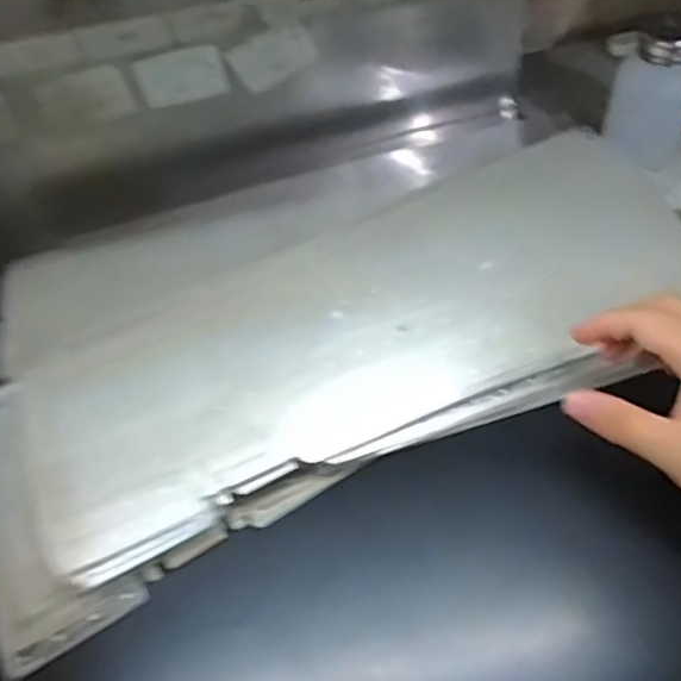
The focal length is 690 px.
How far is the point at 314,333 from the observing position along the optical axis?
424 millimetres

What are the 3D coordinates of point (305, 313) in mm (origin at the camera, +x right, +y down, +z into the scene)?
(-22, -17, 434)

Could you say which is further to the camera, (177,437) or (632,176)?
(632,176)

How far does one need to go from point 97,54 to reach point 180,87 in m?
0.061

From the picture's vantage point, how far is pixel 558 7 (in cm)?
70.0

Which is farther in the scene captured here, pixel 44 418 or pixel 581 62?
pixel 581 62

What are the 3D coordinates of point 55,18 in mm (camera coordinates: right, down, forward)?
(-127, -144, 311)

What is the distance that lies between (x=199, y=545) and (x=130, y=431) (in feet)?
0.244

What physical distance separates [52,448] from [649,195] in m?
0.423

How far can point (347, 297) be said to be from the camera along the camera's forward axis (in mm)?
435

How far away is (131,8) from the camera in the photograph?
1.026ft

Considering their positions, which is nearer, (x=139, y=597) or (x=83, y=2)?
(x=83, y=2)

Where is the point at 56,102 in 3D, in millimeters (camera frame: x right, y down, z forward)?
(-205, -172, 506)

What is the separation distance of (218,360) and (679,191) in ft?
1.239

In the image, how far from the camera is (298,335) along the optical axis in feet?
1.396

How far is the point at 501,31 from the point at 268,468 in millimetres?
402

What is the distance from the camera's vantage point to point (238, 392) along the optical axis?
1.337 feet

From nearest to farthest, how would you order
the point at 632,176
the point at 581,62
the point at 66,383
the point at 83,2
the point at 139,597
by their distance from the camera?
the point at 83,2
the point at 139,597
the point at 66,383
the point at 632,176
the point at 581,62

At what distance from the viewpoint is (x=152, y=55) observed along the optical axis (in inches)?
19.44

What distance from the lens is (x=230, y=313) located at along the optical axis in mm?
446

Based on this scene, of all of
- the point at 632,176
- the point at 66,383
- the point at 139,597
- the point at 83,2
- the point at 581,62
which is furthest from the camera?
the point at 581,62

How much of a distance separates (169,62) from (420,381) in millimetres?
297

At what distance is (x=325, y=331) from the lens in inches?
16.71
